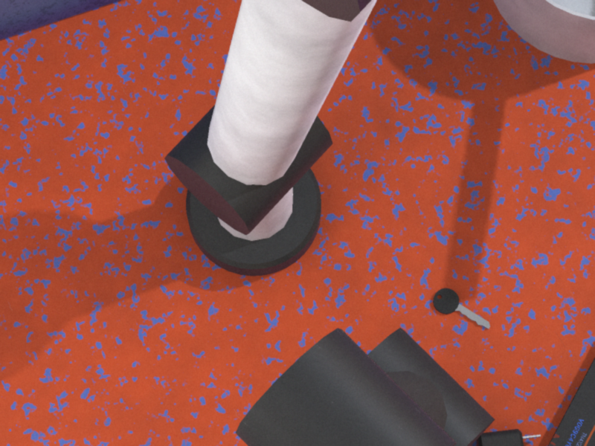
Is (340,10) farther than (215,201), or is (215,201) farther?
(215,201)

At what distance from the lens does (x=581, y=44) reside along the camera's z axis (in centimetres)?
159.1

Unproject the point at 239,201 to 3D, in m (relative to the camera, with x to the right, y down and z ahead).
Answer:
(-0.045, -0.017, 1.372)

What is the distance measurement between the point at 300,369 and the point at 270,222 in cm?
47.1

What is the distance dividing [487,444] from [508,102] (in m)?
0.32

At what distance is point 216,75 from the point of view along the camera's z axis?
163.6cm

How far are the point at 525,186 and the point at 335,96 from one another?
19.4 centimetres

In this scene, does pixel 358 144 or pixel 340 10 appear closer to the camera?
pixel 340 10

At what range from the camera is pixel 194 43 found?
1.64 meters

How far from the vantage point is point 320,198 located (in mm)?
1574

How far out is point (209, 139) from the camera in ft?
4.44

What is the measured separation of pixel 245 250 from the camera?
1558mm

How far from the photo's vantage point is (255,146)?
4.059 ft

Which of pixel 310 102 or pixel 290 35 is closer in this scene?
pixel 290 35

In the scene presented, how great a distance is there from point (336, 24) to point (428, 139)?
702 millimetres

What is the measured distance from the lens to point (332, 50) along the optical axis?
3.230 feet

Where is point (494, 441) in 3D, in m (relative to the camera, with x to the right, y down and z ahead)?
(0.171, 0.190, 1.528)
